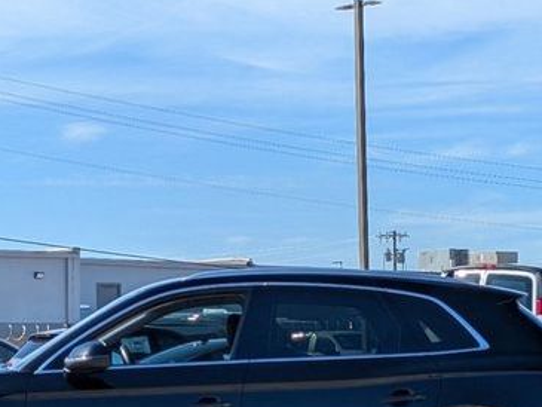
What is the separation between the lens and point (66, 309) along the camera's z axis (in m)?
61.9

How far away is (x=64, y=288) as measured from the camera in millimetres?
61780

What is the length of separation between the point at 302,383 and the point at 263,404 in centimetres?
25

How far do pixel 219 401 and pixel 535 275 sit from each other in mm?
8285

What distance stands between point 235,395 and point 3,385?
1.33m

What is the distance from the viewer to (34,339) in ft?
42.2

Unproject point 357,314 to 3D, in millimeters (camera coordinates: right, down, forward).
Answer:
(508, 653, 9298)

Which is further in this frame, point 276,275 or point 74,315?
point 74,315

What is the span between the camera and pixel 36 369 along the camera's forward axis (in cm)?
903

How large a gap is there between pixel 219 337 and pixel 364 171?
86.6 feet

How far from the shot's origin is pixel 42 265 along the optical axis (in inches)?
2422

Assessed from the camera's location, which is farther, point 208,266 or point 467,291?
point 208,266

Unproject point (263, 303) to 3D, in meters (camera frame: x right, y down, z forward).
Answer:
(-0.04, 0.59, 9.28)

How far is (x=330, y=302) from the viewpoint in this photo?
366 inches

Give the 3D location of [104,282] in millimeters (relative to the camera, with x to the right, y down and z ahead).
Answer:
(-6968, 3326, 65706)

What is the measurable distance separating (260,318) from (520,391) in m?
1.55

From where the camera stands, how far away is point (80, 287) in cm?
6436

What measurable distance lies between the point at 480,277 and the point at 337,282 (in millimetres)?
7695

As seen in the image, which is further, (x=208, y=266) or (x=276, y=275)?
(x=208, y=266)

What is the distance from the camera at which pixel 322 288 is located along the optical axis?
9.33 m

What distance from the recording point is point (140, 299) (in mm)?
9330
